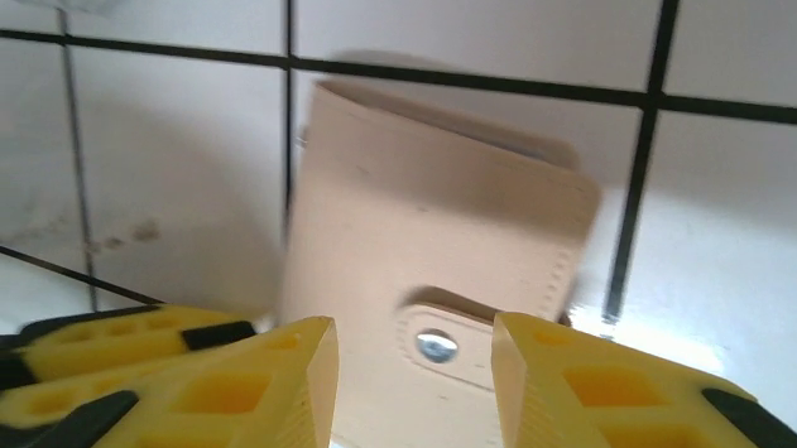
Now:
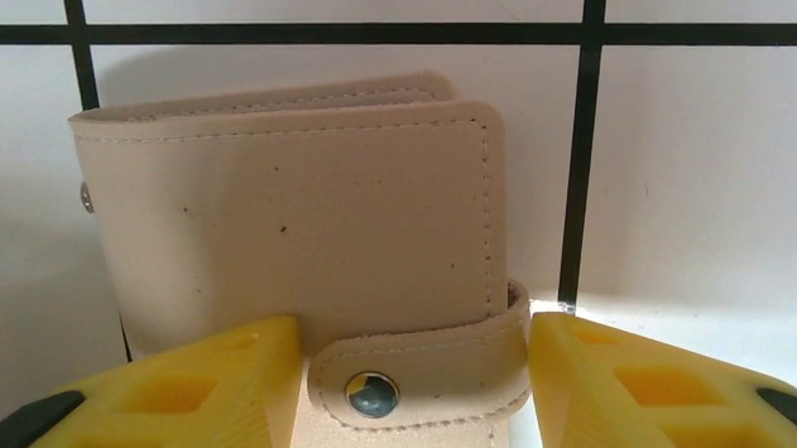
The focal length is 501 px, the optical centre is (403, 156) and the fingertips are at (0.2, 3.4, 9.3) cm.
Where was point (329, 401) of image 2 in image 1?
[403, 337]
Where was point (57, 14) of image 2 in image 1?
[276, 46]
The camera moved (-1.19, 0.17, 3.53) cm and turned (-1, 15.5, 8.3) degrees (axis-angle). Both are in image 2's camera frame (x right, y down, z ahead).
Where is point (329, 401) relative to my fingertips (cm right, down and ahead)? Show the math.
In image 1: (403, 337)
Lens distortion: small
Corrected for the turn = (403, 337) rotated by (1, -15.5, -8.3) degrees = (292, 341)
Parallax in y = 341 − 401 = -60 px
Pixels from centre = 341 − 156 = 185 px
Depth = (focal length × move down − pixels from centre × move ahead) ÷ parallax = (501 × 0.17 − 185 × 3.53) ÷ (-60) = (85.17 − 653.05) ÷ (-60) = -567.88 ÷ (-60) = 9.5 cm
Right of the camera = (x − centre x) × depth ÷ focal length = (329 − 403) × 9.5 ÷ 501 = -1.4 cm
Down from the camera = (y − centre y) × depth ÷ focal length = (401 − 156) × 9.5 ÷ 501 = 4.6 cm
Offset = (right, down, depth) − fingertips = (-1.4, 4.6, 9.5) − (0.2, 3.4, 9.3) = (-1.6, 1.2, 0.2) cm
Between the fingers? maybe
